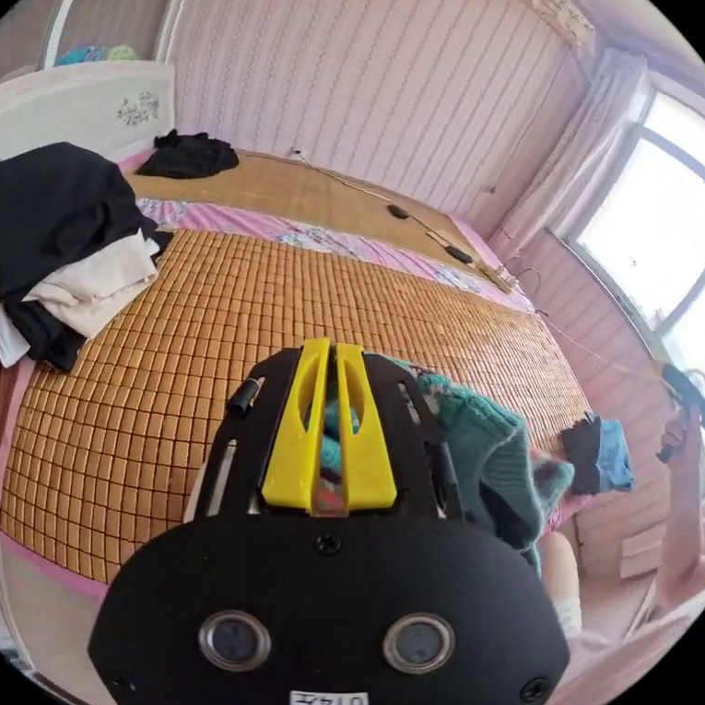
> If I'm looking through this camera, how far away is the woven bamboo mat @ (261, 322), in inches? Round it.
Approx. 21in
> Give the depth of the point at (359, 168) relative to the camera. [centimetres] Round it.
Approx. 139cm
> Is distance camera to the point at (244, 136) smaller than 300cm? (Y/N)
Y
